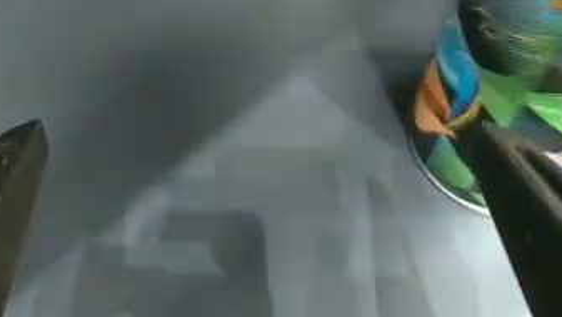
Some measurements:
Need the farther of the spot at pixel 557,192 and the spot at pixel 307,307 from the camera.
spot at pixel 307,307

Please report the distance between the lens and the spot at pixel 297,20. Answer in centimetres. Roughly is fine. Leave out the unit.
23

how far away is the spot at pixel 322,82 from the camera in this shot
Answer in centimetres. Roughly is fine. Leave out the unit.
22

